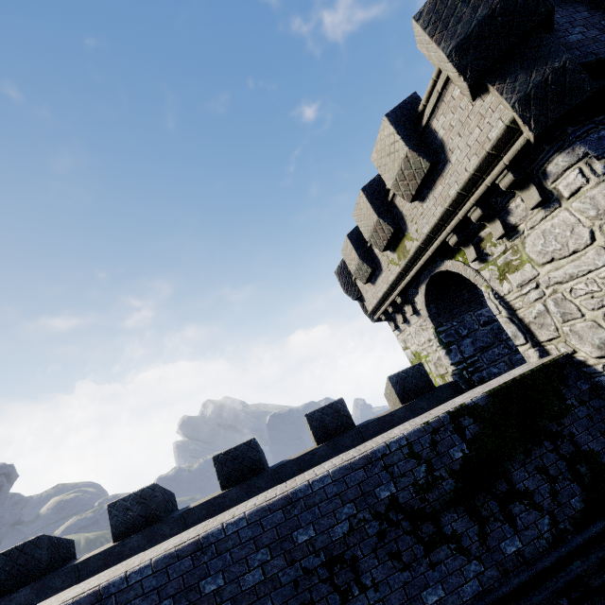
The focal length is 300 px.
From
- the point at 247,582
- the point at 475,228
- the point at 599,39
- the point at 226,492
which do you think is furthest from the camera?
the point at 226,492

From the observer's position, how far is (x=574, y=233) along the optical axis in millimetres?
5289

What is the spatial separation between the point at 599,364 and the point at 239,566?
7.23 meters

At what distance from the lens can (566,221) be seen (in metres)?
5.34

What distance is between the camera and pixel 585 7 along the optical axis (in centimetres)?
528

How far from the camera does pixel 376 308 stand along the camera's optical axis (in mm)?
13219

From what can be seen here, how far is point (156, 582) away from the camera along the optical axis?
452cm

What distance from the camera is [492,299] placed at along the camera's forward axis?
7316 mm

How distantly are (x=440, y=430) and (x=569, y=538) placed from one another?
250 centimetres

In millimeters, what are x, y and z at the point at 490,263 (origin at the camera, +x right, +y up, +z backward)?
(4473, 935, -7211)

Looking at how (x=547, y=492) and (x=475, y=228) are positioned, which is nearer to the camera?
(x=547, y=492)

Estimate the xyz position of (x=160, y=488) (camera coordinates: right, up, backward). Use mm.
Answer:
(-4141, -5407, -8805)

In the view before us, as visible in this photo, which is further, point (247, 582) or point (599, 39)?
point (599, 39)

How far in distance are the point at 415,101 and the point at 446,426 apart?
7624 millimetres

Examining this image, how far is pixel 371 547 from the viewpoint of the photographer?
4801mm

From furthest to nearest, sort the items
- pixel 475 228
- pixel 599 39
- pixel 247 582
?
pixel 475 228 → pixel 599 39 → pixel 247 582

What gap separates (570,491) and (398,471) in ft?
9.83

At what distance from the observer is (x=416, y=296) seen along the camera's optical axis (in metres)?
10.7

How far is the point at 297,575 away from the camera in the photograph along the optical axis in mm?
4629

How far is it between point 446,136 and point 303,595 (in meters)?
8.75

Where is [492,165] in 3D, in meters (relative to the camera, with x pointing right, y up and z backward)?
(3.68, 2.65, -5.87)

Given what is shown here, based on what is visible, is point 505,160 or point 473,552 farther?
point 505,160

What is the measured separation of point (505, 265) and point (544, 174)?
205 cm
